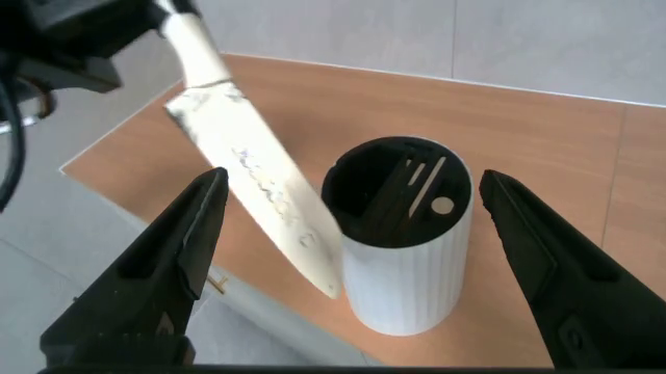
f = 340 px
Comparing point (87, 126) with the holder near (401, 255), the object at greater depth is point (87, 126).
Judging by eye, point (277, 21) is 36.4 inches from the camera.
The range offset of point (503, 335) beyond point (523, 226) is 11.9 inches.
From the lens, point (625, 229) is about 18.5 inches away.
The distance from the camera to point (510, 327) is 16.2 inches.
Point (350, 38) has a depth from the camera of 32.8 inches.
The holder near (401, 255) lies at a distance from point (625, 229) of about 15.6 inches.
